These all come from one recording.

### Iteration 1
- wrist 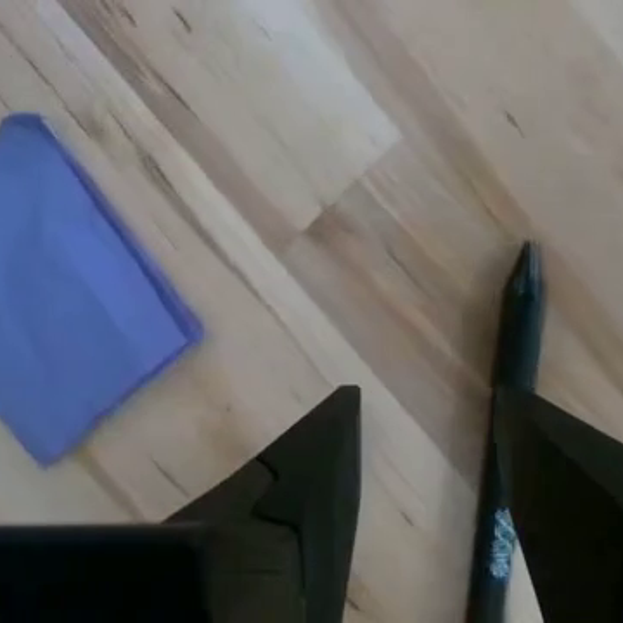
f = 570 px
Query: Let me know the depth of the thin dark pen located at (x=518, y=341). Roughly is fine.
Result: 13 cm.

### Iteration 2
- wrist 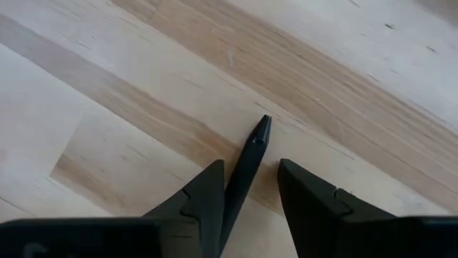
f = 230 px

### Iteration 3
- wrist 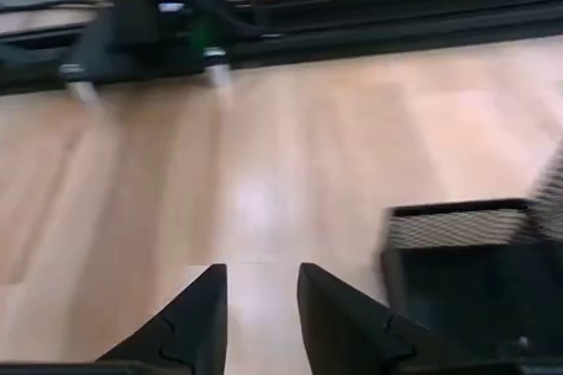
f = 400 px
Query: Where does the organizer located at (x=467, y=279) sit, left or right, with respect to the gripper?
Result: Right.
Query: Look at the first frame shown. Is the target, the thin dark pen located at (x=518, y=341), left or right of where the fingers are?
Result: Right.
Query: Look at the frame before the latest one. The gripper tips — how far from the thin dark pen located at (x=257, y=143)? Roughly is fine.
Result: 2 cm.
